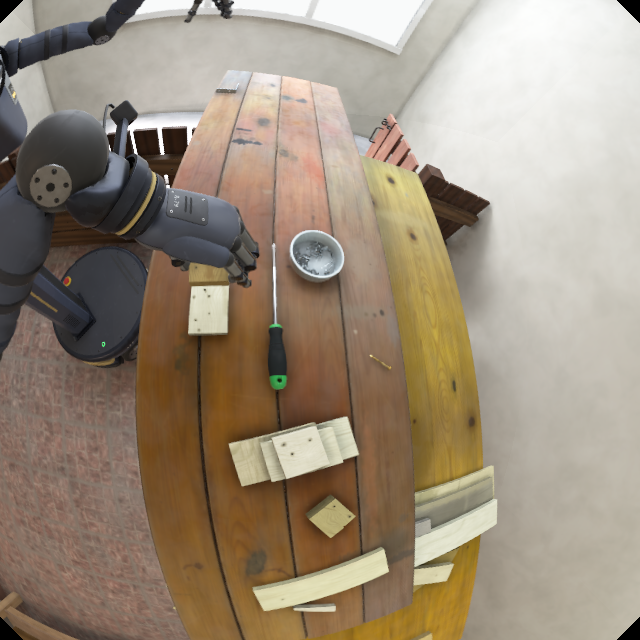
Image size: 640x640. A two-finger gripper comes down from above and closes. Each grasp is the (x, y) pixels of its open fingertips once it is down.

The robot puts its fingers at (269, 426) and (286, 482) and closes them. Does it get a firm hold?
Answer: Yes

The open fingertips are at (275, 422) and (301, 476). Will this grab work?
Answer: Yes

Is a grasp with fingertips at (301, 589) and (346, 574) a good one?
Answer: No

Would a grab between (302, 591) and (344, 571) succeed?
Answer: No

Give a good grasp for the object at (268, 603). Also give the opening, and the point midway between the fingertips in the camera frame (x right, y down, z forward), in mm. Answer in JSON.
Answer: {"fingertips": [[318, 564], [327, 598]], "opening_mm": 89, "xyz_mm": [5, 430, 278]}

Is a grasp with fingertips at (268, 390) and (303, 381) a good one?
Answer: No

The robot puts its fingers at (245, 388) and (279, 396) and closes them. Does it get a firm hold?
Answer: No

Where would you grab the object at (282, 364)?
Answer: [[257, 342], [292, 336]]

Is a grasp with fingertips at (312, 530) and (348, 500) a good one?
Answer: Yes

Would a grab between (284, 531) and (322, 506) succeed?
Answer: No

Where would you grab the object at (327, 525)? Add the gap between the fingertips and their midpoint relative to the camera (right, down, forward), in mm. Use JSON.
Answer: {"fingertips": [[311, 529], [345, 498]], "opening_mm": 73, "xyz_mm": [13, 295, 324]}

